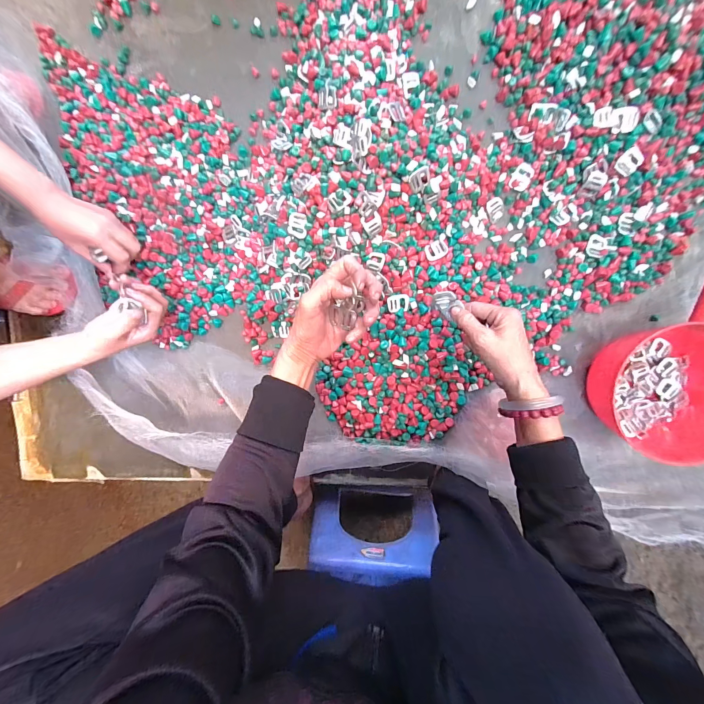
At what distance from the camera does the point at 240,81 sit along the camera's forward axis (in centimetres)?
49.7

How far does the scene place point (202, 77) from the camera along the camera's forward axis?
0.504 meters

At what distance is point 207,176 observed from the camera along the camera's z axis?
0.505 m

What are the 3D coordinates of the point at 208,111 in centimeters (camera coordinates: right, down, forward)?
(-22.9, -38.2, 50.0)

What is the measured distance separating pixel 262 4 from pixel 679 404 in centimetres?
87.3

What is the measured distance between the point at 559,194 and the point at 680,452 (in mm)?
414

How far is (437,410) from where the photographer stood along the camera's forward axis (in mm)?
509

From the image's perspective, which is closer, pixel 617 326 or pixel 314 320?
pixel 314 320

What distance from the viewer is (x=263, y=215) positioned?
1.606 ft

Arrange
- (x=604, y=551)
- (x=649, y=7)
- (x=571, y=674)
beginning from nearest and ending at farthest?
(x=571, y=674) < (x=604, y=551) < (x=649, y=7)

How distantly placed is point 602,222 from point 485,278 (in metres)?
0.177

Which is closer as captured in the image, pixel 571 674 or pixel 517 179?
pixel 571 674

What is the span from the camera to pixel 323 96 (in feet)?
1.483

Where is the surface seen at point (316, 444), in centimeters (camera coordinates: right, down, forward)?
(-5.3, 13.7, 46.8)

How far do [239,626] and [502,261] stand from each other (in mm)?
523

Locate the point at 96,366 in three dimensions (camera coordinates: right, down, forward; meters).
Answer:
(-0.429, 0.024, 0.528)

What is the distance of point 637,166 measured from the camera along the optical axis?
426 mm

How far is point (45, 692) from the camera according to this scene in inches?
7.89

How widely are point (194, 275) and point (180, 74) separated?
319 millimetres

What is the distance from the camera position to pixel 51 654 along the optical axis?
217mm

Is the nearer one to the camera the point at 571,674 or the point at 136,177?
the point at 571,674

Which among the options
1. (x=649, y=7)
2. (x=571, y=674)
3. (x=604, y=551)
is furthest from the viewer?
(x=649, y=7)

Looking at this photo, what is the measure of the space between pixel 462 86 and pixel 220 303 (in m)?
0.499
